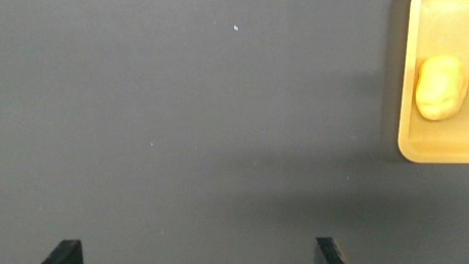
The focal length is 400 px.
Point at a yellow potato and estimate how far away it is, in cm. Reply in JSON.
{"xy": [440, 92], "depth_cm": 54.2}
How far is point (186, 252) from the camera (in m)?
0.638
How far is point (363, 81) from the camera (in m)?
0.590
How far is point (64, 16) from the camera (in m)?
0.572
